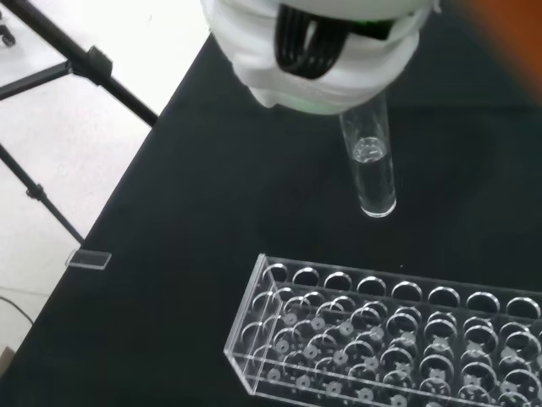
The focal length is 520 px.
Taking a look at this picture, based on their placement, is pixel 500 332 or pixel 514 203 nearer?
pixel 500 332

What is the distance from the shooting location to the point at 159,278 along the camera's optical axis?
537 mm

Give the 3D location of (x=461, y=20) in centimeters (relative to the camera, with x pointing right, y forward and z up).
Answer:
(26.4, 73.4, 25.8)

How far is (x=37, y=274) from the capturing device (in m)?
1.74

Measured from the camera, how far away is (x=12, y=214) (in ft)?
6.44

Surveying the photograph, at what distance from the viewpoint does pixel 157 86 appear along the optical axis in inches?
86.03

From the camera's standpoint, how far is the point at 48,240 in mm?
1829

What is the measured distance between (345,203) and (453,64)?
26.5 cm

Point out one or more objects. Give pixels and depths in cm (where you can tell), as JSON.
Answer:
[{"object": "rack", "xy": [389, 343], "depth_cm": 42.4}, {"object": "test tube", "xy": [370, 165]}]

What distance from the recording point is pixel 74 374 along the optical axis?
0.48m

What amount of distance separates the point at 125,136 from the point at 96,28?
91.2cm

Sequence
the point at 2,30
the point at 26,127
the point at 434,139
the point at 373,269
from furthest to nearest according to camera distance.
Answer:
the point at 2,30, the point at 26,127, the point at 434,139, the point at 373,269

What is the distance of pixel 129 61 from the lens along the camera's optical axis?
2369 millimetres

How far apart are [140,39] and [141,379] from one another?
2280 mm

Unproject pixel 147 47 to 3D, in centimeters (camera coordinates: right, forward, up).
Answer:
(-58.3, 241.9, 73.1)

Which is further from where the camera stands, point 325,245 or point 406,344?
point 325,245

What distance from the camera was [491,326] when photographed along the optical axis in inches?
16.38

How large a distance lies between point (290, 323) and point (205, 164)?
26.2 cm
